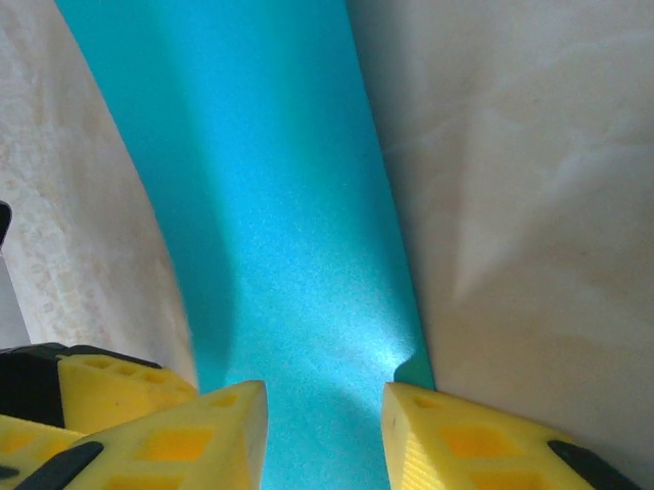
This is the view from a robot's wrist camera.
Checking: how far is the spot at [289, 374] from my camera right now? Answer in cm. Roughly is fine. 12 cm
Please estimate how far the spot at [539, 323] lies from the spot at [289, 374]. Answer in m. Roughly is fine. 0.07 m
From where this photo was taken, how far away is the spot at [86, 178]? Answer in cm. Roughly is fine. 20 cm
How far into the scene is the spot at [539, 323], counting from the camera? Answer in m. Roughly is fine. 0.07 m
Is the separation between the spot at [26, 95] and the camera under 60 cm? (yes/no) yes
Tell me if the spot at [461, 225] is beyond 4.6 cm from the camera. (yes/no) yes
